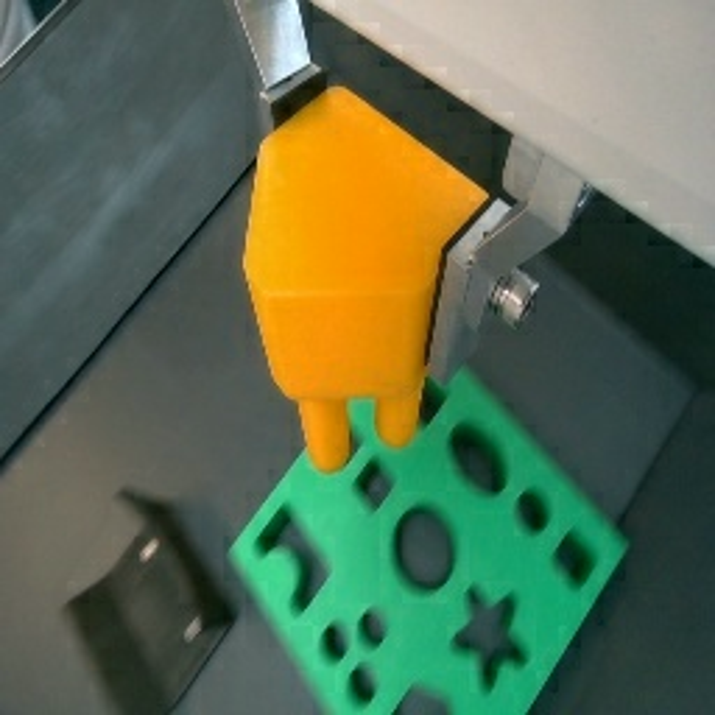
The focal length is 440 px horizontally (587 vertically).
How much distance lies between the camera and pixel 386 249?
117 mm

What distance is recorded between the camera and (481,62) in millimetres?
70

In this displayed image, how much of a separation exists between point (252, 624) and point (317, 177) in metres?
0.37

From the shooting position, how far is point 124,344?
1.661 feet

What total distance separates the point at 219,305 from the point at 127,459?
160 millimetres

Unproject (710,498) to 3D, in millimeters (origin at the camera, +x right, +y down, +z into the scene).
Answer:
(288, 84, 344)

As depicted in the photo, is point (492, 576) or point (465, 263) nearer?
point (465, 263)

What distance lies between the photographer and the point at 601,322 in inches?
17.07

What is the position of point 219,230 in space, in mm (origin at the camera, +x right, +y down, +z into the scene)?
(-158, -116, 529)

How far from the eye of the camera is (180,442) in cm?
46.5

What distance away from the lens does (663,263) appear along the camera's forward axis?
36.7cm

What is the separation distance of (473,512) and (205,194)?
0.41 meters

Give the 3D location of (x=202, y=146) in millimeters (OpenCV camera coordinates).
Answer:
(-175, -189, 518)

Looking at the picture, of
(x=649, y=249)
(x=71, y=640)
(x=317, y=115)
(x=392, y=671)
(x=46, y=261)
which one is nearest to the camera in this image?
(x=317, y=115)

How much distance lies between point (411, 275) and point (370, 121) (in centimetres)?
5.1

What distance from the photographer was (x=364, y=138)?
13.8cm

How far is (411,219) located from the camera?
0.12 metres

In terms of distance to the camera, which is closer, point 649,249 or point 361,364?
point 361,364

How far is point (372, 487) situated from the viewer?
1.374 ft

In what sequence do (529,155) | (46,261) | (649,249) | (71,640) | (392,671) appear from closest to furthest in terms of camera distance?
1. (529,155)
2. (392,671)
3. (649,249)
4. (71,640)
5. (46,261)

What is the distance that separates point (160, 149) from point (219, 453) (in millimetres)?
274

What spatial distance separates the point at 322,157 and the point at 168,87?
45.4 centimetres

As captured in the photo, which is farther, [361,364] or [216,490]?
[216,490]
